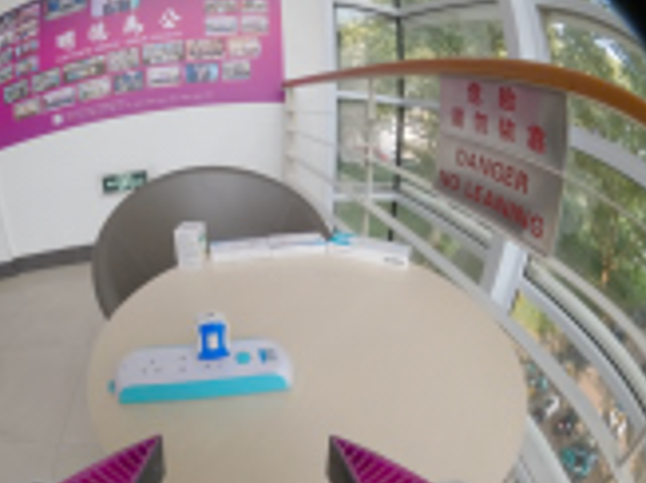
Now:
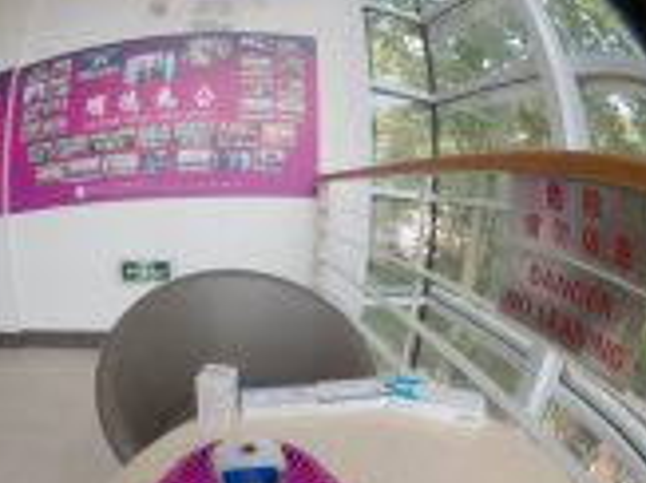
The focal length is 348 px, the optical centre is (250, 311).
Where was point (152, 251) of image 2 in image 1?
[130, 163]
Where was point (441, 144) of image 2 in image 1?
[414, 53]
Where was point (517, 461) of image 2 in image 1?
[437, 295]
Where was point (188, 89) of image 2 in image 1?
[153, 14]
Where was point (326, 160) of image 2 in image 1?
[291, 67]
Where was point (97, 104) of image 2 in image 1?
[67, 39]
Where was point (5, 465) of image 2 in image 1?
[14, 380]
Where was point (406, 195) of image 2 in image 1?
[365, 98]
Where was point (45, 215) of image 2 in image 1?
[25, 147]
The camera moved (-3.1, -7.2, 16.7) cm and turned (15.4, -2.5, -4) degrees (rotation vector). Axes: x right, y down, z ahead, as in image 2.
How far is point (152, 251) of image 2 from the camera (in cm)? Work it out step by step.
In image 1: (130, 163)
Lens distortion: too large to triangulate
Estimated depth ≈ 223.8 cm
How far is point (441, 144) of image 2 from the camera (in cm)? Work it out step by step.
In image 1: (414, 53)
Lens distortion: too large to triangulate
Estimated depth ≈ 213.8 cm
